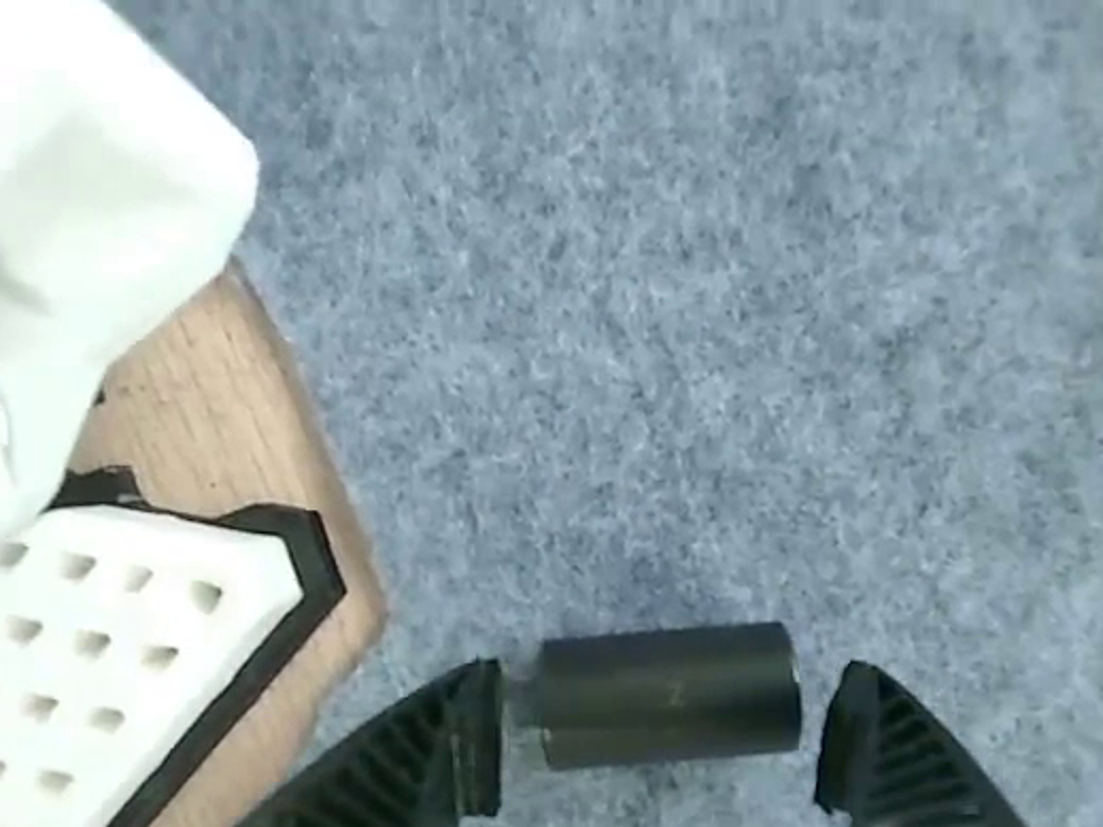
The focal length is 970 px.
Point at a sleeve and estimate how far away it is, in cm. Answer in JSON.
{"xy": [666, 689], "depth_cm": 12.5}
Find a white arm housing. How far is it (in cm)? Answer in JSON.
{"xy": [60, 237], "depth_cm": 9.7}
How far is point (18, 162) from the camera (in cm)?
8.5
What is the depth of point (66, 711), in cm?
12.3
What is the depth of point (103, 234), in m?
0.098
